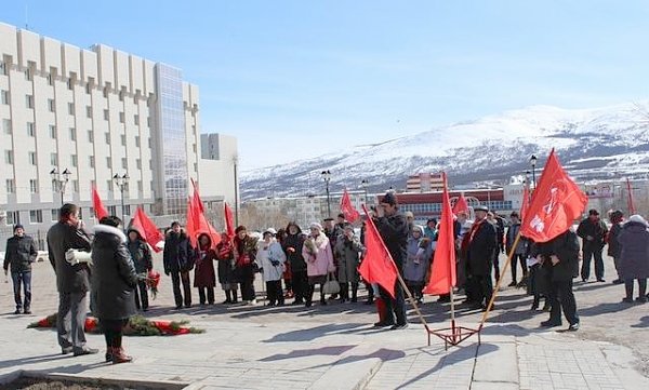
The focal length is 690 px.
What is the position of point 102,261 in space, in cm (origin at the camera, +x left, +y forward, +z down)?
(245, 759, 74)

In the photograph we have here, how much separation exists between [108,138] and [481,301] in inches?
2669

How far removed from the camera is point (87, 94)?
235ft

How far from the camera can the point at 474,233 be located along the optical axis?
39.4 ft

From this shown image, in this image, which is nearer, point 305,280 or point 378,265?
point 378,265

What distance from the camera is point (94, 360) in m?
7.94

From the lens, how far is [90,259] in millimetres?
8078

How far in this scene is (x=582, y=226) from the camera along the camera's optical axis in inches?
623

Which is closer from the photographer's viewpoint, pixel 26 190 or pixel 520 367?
pixel 520 367

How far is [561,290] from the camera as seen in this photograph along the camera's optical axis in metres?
9.52

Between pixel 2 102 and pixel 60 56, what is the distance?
9.44 m

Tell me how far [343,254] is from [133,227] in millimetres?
4721

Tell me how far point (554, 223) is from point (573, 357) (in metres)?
1.82

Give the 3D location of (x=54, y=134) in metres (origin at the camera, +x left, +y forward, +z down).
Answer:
(26.25, 66.88, -5.89)

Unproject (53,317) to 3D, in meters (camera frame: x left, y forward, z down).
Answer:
(4.27, 10.84, 1.93)

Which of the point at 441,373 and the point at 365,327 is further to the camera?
the point at 365,327

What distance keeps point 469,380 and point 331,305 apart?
23.3 feet

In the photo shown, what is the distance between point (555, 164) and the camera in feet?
28.3

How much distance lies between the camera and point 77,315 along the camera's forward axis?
8.45m

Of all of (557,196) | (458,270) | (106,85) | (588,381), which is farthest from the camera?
(106,85)

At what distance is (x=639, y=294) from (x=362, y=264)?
19.4 feet

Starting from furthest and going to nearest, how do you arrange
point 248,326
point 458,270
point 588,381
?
point 458,270 → point 248,326 → point 588,381

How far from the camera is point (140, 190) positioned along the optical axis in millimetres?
78875
